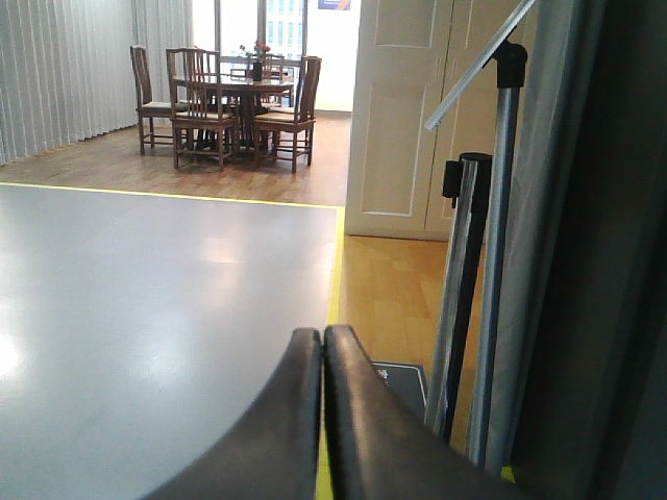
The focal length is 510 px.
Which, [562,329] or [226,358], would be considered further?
[226,358]

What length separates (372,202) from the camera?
10.154 ft

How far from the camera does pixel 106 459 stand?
137.4 cm

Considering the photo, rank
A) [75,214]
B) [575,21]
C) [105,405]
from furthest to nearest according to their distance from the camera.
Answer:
[75,214]
[105,405]
[575,21]

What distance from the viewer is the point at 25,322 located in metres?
1.987

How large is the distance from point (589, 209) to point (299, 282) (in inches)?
63.80

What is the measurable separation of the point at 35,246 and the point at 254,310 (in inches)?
53.14

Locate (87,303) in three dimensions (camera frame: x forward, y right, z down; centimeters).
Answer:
(214.9, -96.8, 31.2)

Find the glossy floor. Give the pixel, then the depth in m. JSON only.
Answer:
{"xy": [156, 313], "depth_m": 2.114}

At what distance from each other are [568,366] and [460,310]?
238mm

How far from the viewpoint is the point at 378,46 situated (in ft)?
9.114

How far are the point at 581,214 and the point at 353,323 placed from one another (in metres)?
1.291

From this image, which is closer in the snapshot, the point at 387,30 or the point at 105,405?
the point at 105,405

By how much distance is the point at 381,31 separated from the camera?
9.026 ft

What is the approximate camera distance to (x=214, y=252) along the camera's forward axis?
274.5 centimetres

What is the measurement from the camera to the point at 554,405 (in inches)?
42.33

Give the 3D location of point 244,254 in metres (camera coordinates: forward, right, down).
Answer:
(2.736, -0.409, 0.141)

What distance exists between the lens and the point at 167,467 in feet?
4.638
